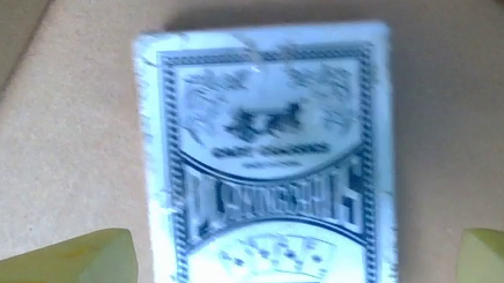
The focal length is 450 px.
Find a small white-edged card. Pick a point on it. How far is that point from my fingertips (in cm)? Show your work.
Where the fingertips would meet: at (296, 251), depth ≈ 9.3 cm
Small white-edged card: at (268, 119), depth ≈ 11.6 cm
Forward = object depth - fingertip depth = 11.6 - 9.3 = 2.3 cm
Right of the fingertips ≈ -0.7 cm
Down from the fingertips ≈ -2.5 cm
Straight-line distance = sqrt(forward^2 + right^2 + down^2) = sqrt(2.3^2 + (-0.7)^2 + (-2.5)^2) = 3.5 cm
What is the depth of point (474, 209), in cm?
14.6
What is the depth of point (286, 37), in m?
0.115
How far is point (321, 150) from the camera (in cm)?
11.8
